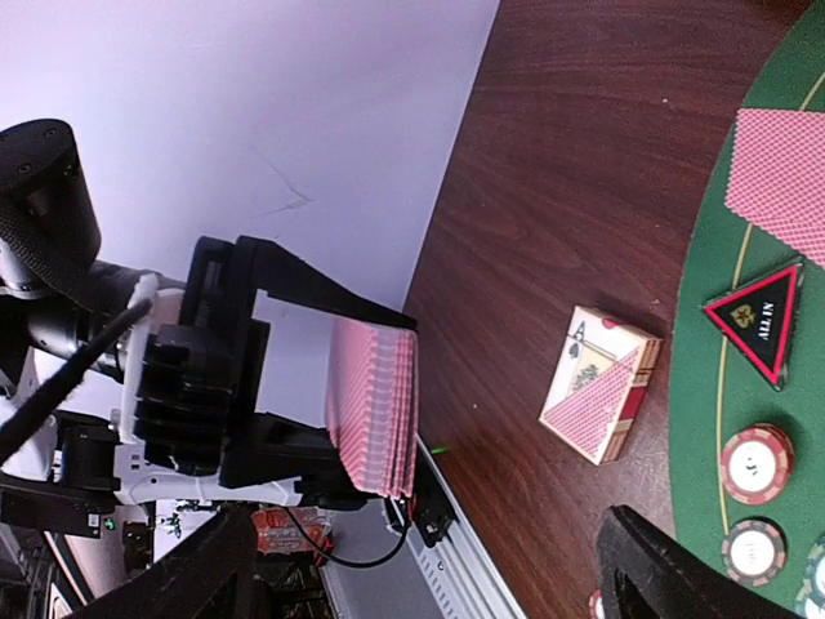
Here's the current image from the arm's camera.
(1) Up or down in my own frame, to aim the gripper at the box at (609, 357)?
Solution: down
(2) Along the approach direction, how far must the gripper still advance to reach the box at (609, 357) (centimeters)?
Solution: 16.4 centimeters
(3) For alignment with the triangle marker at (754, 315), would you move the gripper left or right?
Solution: right
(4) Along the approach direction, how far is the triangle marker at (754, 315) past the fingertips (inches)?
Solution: 4.0 inches
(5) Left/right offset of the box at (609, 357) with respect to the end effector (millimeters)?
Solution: 119 millimeters to the right
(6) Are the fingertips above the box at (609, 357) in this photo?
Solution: no
